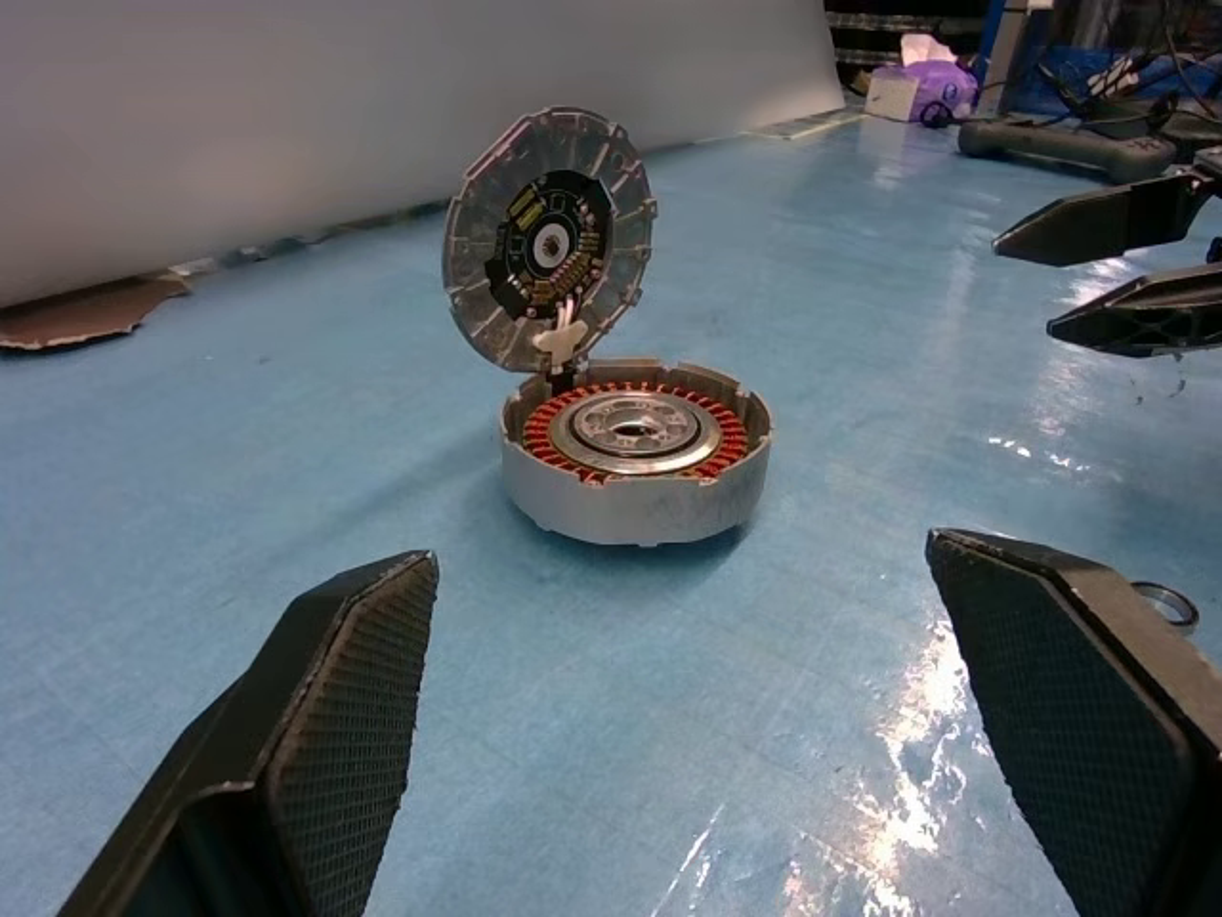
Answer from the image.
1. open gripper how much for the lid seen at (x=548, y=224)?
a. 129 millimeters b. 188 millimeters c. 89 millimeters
c
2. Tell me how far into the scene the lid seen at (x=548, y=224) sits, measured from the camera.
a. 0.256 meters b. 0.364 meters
a
